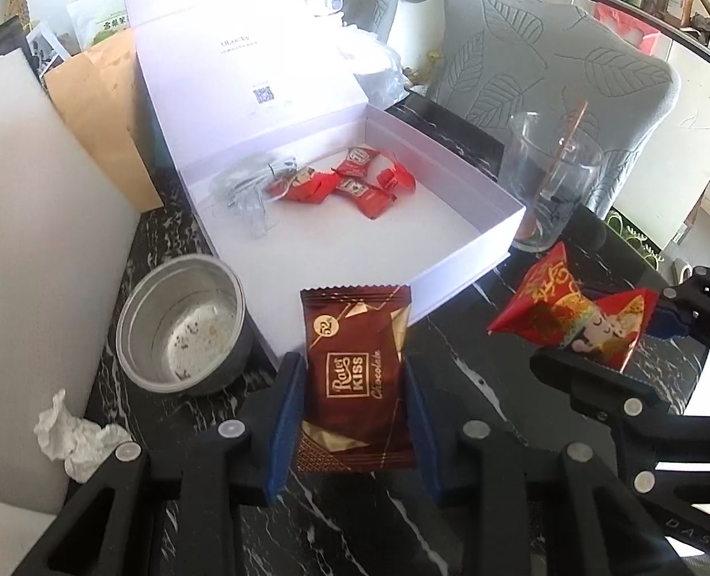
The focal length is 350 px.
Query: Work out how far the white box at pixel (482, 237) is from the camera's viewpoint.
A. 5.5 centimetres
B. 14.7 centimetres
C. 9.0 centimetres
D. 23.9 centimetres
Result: D
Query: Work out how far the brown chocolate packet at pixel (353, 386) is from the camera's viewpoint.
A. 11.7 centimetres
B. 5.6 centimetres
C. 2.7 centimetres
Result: A
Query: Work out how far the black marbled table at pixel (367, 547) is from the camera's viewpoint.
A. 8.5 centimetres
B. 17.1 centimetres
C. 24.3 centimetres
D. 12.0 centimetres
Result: B
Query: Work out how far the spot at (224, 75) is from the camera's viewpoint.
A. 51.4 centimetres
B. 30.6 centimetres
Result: B
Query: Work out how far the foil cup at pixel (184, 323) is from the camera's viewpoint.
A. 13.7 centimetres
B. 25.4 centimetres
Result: B
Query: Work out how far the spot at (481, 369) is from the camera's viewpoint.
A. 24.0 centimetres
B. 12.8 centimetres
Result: A
